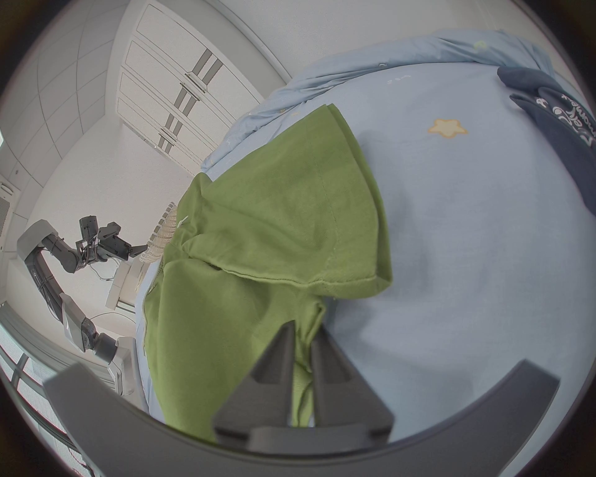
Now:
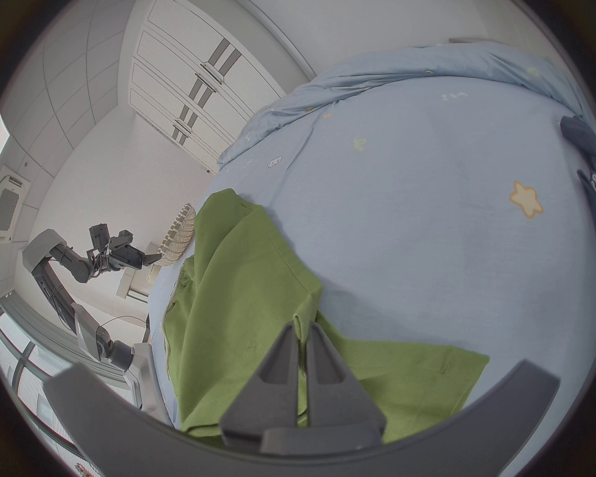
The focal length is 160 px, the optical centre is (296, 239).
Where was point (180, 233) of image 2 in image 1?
[163, 228]
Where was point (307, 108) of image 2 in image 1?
[280, 110]
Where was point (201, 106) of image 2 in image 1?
[186, 114]
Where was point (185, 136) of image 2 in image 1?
[171, 144]
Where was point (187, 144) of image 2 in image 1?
[173, 152]
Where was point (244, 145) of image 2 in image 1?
[225, 148]
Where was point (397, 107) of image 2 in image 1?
[347, 96]
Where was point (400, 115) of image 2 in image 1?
[347, 102]
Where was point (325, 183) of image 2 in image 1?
hidden
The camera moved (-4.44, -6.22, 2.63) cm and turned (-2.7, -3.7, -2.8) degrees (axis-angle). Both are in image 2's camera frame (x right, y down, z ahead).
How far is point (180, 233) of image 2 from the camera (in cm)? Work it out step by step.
Same point in image 1: (163, 228)
Lens distortion: too large to triangulate
Depth ≈ 45.9 cm
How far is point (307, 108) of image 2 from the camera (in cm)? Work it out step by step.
Same point in image 1: (280, 110)
Lens distortion: too large to triangulate
Depth ≈ 47.3 cm
